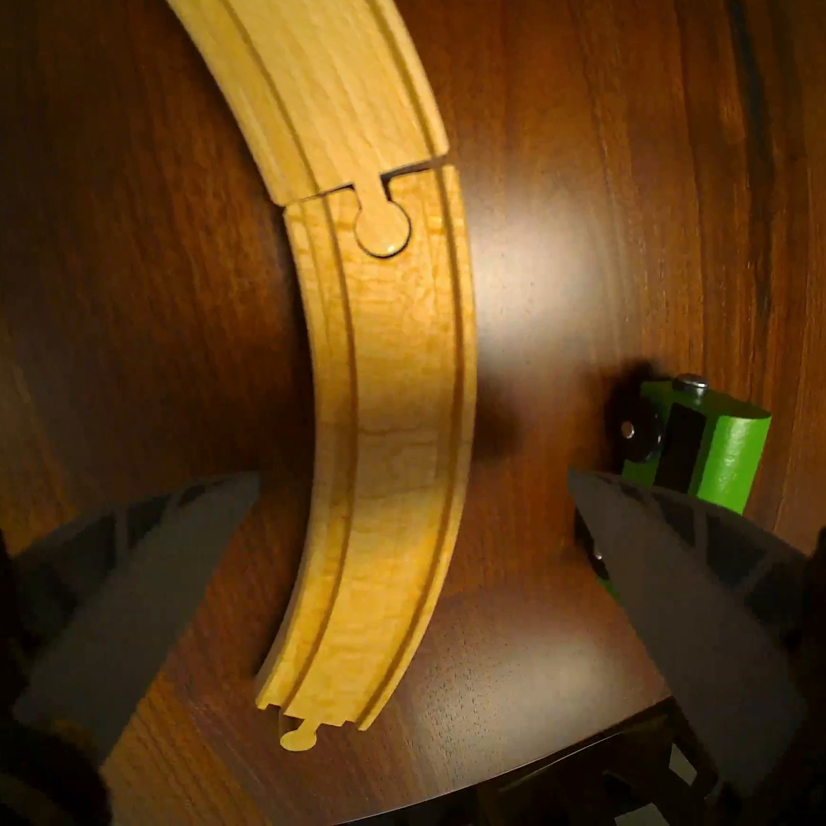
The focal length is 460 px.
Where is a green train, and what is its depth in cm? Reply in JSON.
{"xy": [708, 445], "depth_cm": 10.9}
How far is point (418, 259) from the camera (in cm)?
10.4
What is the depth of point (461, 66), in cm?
10.6
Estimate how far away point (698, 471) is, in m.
0.112
